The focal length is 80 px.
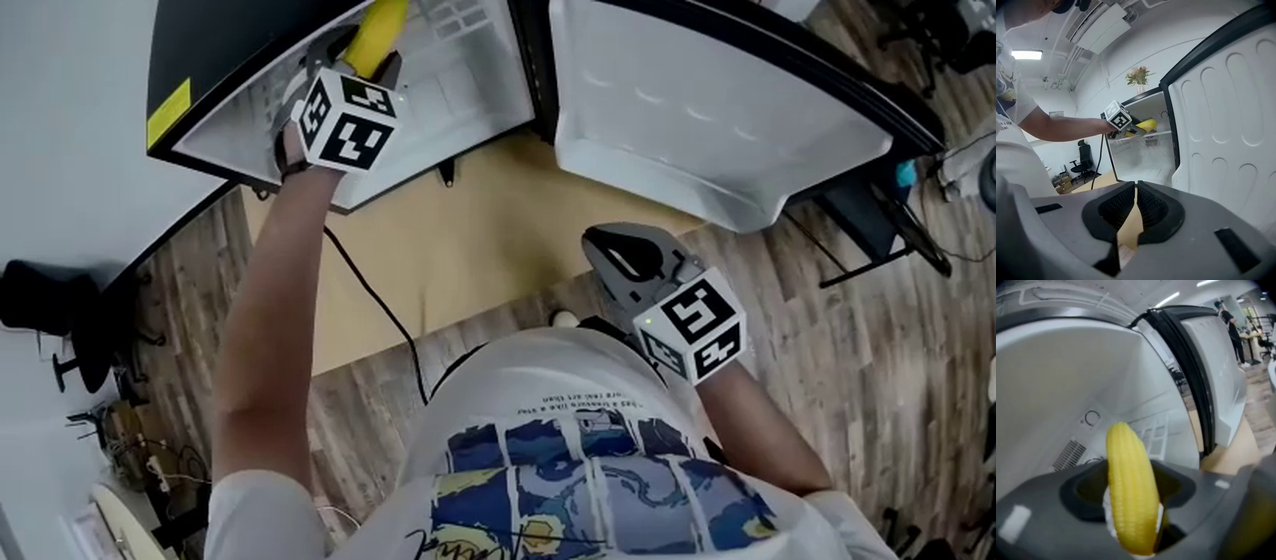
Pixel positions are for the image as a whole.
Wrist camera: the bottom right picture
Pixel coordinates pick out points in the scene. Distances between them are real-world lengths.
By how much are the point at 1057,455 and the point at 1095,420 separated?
0.435 feet

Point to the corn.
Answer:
(1130,493)

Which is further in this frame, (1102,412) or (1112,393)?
(1102,412)

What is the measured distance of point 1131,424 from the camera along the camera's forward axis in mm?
256

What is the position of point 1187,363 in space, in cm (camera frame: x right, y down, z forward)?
(9.2, -9.9, 11.8)

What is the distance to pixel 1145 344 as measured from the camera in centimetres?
10.6

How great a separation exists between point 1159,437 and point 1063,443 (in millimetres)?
207

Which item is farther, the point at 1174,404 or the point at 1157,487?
the point at 1174,404

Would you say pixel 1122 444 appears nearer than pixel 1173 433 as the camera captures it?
Yes

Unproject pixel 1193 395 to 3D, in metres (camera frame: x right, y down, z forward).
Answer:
(0.127, -0.053, 0.160)

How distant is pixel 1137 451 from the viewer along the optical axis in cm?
8.7

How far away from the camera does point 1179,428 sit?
0.681 feet

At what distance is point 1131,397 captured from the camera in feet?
0.617

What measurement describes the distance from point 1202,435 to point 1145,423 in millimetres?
191

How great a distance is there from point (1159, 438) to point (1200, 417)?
0.436 ft

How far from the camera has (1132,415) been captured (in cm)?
23.2

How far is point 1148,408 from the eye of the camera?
0.196 metres

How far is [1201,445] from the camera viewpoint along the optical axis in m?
0.281

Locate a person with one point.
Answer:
(1231, 329)
